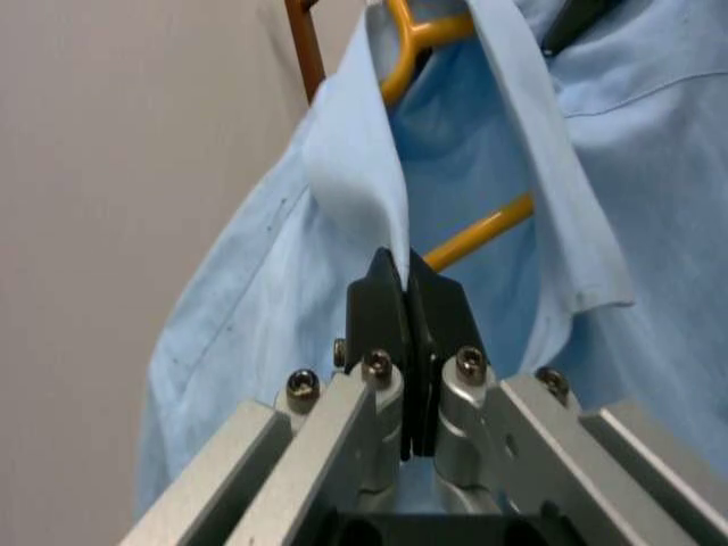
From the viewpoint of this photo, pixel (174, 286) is 0.599 metres away.
